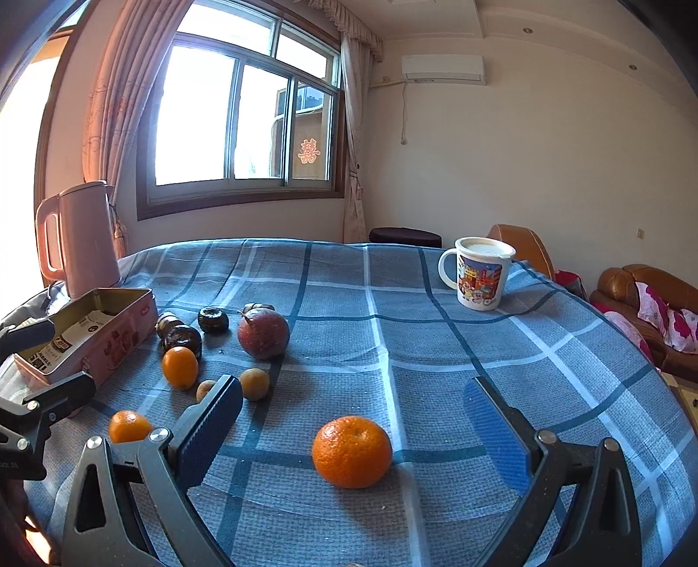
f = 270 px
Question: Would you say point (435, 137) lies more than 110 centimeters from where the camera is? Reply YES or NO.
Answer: YES.

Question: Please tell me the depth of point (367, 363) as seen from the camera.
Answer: The camera depth at point (367, 363) is 25 centimeters.

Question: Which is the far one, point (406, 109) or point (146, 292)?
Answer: Depth comparison of point (406, 109) and point (146, 292): the farther is point (406, 109).

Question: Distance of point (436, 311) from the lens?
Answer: In this image, the depth of point (436, 311) is roughly 38 centimeters.

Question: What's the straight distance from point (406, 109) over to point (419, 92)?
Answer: Point (406, 109) and point (419, 92) are 24 centimeters apart.

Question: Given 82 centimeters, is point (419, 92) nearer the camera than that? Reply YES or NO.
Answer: NO.

